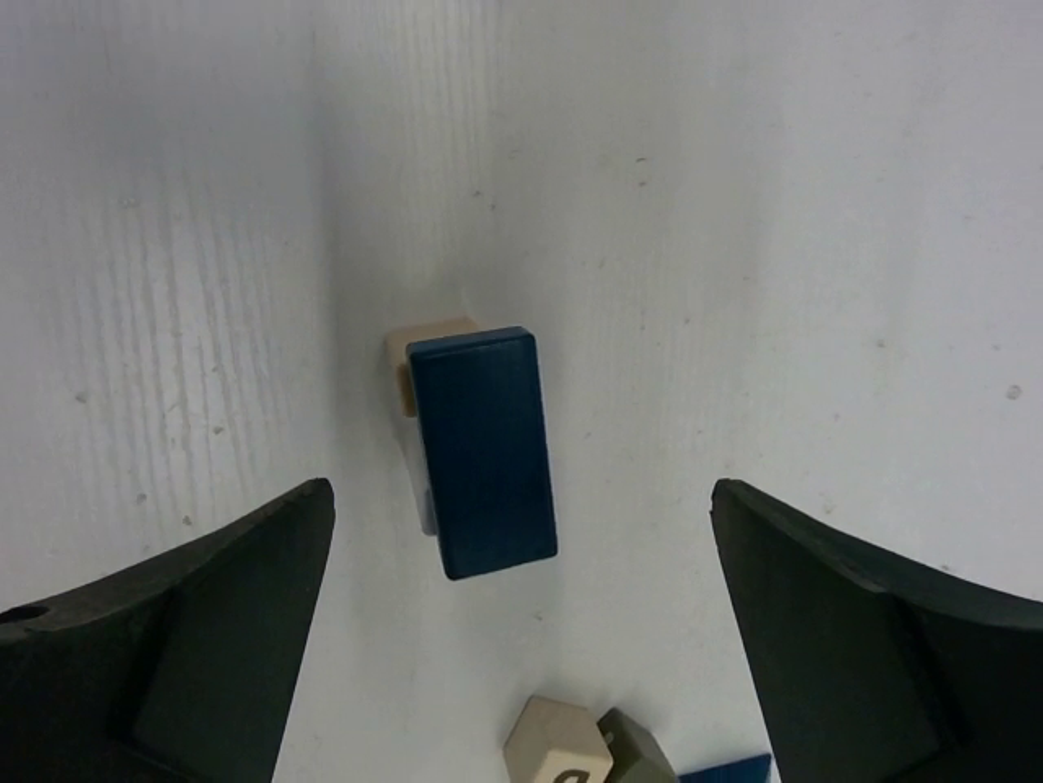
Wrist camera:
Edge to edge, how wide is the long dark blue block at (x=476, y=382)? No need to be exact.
28 mm
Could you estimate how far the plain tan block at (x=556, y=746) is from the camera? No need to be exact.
238 mm
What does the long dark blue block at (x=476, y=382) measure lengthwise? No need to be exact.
59 mm
